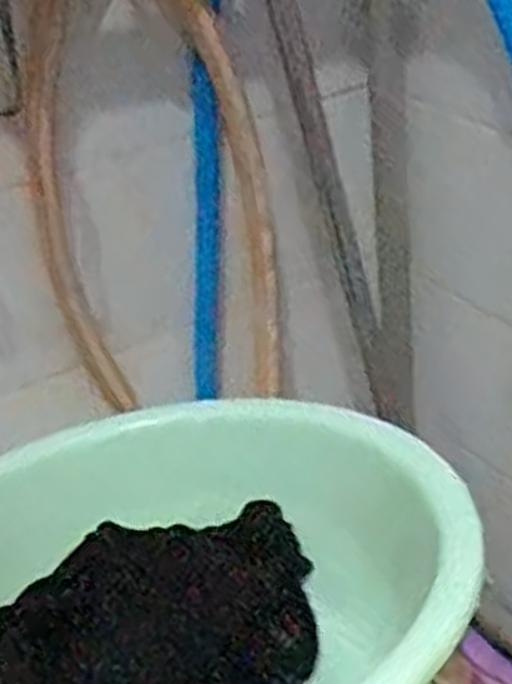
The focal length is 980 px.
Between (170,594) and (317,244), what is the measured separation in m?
0.30

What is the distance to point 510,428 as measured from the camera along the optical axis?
83.0 cm

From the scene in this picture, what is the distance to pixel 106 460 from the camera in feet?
2.26

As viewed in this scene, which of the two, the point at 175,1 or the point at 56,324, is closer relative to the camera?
the point at 175,1

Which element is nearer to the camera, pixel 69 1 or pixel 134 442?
pixel 69 1

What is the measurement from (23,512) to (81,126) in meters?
0.26

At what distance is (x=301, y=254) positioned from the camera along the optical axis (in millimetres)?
765

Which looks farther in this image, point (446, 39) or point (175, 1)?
point (446, 39)

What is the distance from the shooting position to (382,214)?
0.77 m

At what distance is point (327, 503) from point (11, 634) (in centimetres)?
24.4

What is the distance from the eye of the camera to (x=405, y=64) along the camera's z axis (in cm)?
70.8

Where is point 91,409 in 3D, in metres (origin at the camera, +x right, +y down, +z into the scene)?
(-0.131, 0.054, 0.788)

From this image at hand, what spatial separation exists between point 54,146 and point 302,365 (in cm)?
28.3

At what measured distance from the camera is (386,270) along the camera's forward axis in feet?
2.60

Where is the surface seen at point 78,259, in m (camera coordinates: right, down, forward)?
(-0.128, -0.059, 0.714)

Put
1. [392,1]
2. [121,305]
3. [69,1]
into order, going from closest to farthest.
[69,1], [392,1], [121,305]

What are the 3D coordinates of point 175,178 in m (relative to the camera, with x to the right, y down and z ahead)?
(-0.059, -0.121, 0.731)

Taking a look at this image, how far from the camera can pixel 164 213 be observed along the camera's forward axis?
2.443ft

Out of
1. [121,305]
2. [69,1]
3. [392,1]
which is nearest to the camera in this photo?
[69,1]

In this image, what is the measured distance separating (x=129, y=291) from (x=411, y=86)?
0.26m

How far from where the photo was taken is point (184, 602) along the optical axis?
2.020ft

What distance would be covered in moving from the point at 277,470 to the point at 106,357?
0.551ft

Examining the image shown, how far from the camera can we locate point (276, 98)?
2.250ft
